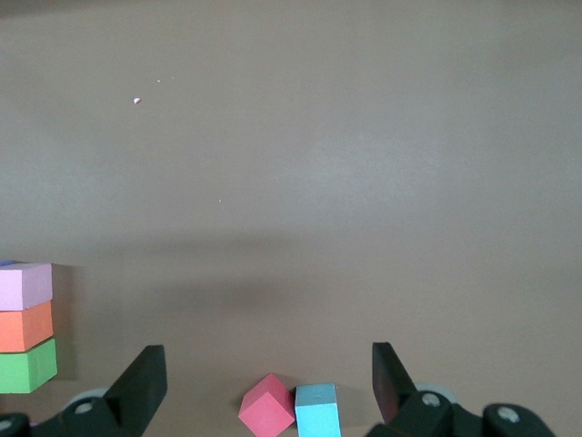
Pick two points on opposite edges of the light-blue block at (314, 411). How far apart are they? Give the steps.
Actual size ≈ 6.2 cm
Edge pixels: (295, 413), (338, 409)
Apparent size = √((338 − 295)² + (413 − 409)²) = 43 px
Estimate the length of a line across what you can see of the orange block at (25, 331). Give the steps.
Actual size ≈ 5.8 cm
Edge pixels: (24, 311), (27, 350)
Apparent size = √((27 − 24)² + (350 − 311)²) = 39 px
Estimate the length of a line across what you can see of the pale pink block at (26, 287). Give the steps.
Actual size ≈ 6.7 cm
Edge pixels: (26, 263), (26, 308)
Apparent size = 308 − 263 = 45 px
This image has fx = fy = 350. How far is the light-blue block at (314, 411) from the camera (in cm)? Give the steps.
Depth = focal length × actual size ÷ apparent size = 350 × 6.2 ÷ 43 = 50.5 cm
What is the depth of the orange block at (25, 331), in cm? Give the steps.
Depth = focal length × actual size ÷ apparent size = 350 × 5.8 ÷ 39 = 52.1 cm
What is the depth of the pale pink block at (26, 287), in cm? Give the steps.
Depth = focal length × actual size ÷ apparent size = 350 × 6.7 ÷ 45 = 52.1 cm
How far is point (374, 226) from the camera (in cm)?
54.3
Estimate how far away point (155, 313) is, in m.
0.56
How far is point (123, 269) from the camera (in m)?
0.56
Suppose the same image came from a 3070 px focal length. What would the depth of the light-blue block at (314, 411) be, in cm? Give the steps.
Depth = focal length × actual size ÷ apparent size = 3070 × 6.2 ÷ 43 = 442.7 cm
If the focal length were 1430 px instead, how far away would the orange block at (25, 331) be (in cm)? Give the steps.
Depth = focal length × actual size ÷ apparent size = 1430 × 5.8 ÷ 39 = 212.7 cm
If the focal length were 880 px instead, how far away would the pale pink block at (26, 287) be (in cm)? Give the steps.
Depth = focal length × actual size ÷ apparent size = 880 × 6.7 ÷ 45 = 131.0 cm
